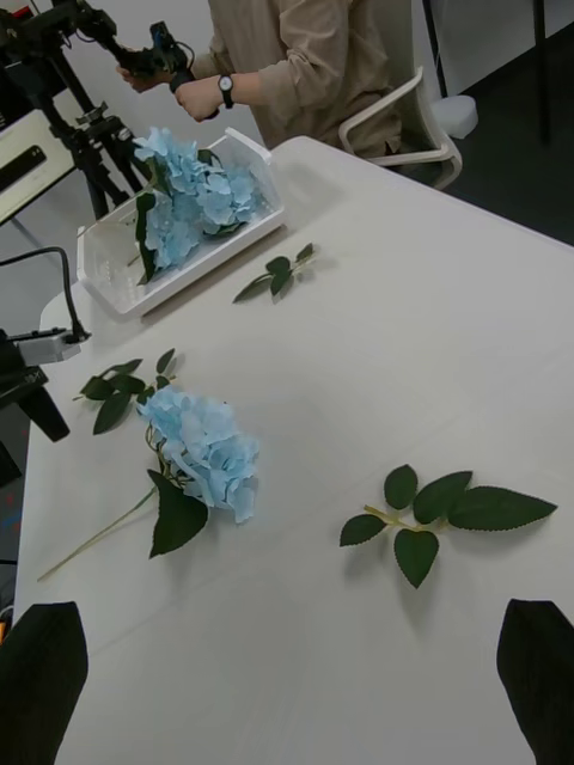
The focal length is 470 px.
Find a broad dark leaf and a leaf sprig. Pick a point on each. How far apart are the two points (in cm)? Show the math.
Broad dark leaf: pixel (415, 556), depth ≈ 33.6 cm
Leaf sprig: pixel (443, 503), depth ≈ 37.0 cm
Offset in the image plane ≈ 4.3 cm
Depth offset = 37.0 − 33.6 = 3.4 cm
Total distance = √(offset in the image plane² + depth offset²) = √(4.3² + 3.4²) = 5.5 cm
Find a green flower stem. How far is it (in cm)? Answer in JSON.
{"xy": [142, 500], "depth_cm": 53.5}
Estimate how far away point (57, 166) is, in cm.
191.5
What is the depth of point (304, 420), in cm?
50.8
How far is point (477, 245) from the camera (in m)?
0.561
